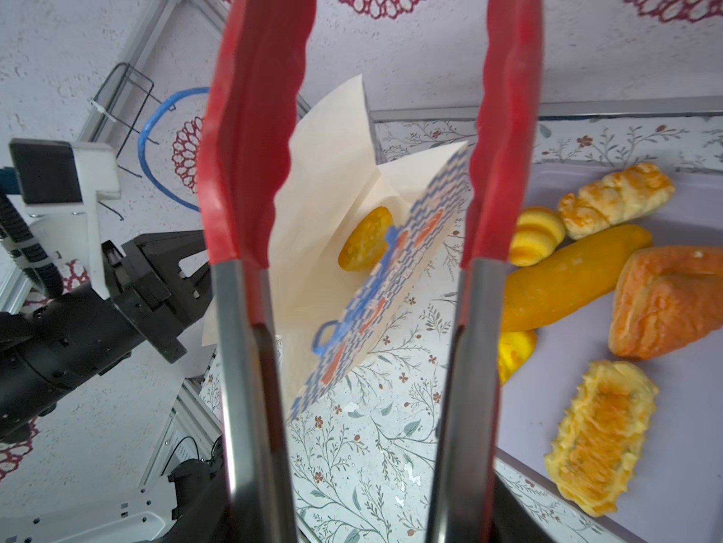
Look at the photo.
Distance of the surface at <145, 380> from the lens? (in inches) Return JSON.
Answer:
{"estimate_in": 27.9}
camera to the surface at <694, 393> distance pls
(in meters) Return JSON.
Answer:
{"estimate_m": 0.316}
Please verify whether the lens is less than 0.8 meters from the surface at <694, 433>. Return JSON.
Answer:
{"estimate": true}
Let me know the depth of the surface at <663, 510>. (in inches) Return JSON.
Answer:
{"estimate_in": 12.1}
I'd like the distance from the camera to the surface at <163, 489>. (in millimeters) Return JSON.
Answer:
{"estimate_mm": 454}
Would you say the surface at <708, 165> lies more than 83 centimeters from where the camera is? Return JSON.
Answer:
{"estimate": false}
